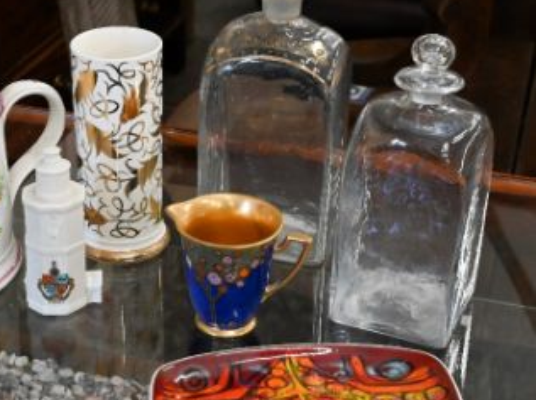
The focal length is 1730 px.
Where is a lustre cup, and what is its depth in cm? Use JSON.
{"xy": [232, 259], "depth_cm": 122.5}
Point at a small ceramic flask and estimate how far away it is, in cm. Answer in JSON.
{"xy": [56, 240], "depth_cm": 126.6}
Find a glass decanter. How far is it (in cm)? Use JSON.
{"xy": [276, 105], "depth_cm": 137.0}
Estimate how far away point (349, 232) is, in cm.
130.2
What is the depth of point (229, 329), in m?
1.274
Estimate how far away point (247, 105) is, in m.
1.385
